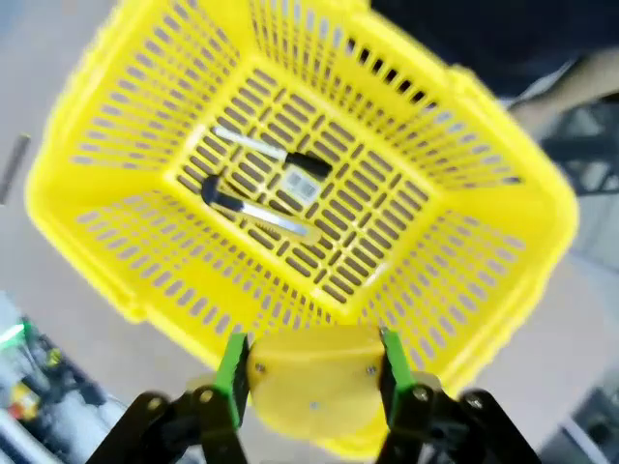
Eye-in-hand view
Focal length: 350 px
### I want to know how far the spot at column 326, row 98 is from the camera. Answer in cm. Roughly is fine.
Around 36 cm.

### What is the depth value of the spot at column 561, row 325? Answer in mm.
Around 415 mm.

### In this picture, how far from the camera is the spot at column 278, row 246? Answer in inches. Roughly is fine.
Around 16 in.

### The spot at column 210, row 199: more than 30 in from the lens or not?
No.

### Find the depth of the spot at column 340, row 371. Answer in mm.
Around 122 mm.

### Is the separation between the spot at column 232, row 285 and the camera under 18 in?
Yes.

